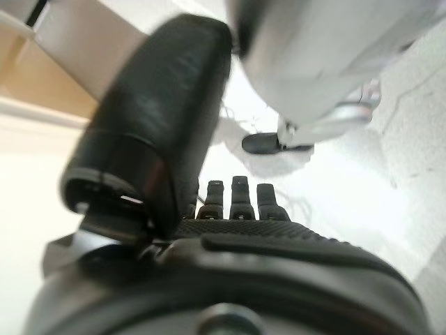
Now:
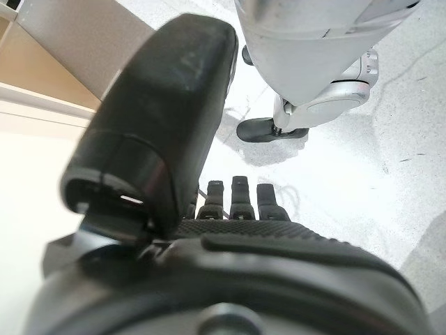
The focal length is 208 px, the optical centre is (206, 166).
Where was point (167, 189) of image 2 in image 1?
on the gripper
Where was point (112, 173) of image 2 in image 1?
on the gripper
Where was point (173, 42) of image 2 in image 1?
on the gripper
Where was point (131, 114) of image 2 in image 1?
on the gripper
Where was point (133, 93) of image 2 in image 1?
on the gripper
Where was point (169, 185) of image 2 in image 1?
on the gripper
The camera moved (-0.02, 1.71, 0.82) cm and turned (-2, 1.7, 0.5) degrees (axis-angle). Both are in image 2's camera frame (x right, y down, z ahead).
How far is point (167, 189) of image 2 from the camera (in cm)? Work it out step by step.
In image 1: it moves with the camera, so can't triangulate
Estimated depth ≈ 5.6 cm
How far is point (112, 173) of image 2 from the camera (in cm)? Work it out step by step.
In image 1: it moves with the camera, so can't triangulate
Estimated depth ≈ 4.8 cm
